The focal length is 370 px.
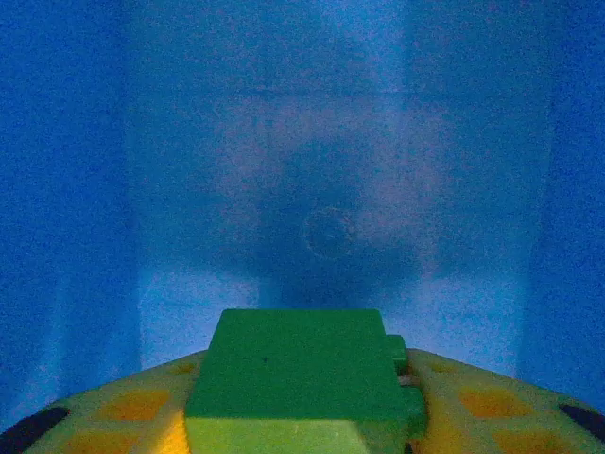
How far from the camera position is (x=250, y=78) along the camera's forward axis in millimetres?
109

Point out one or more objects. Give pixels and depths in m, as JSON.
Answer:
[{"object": "blue floor", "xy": [331, 188], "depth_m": 0.114}, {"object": "green lego", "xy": [292, 364], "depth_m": 0.072}]

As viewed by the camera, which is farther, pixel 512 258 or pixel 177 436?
pixel 512 258

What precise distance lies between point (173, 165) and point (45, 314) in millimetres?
53

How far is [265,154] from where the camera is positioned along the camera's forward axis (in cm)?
11.3

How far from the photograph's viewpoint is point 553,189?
107 millimetres

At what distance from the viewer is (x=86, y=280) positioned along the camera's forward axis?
0.096m

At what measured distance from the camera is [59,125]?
0.281ft

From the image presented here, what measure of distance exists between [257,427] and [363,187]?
2.91 inches

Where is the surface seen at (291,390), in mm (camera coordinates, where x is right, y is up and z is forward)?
(-2, -29, 67)

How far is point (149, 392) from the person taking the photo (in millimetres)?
70

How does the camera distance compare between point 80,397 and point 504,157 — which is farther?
point 504,157

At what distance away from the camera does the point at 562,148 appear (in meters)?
0.104

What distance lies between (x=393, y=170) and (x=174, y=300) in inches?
3.21

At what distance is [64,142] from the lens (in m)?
0.088

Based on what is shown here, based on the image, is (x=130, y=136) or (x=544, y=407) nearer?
(x=544, y=407)

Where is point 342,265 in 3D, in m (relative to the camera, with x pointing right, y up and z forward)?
(0.012, -0.011, 0.117)

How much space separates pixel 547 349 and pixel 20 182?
0.143 metres
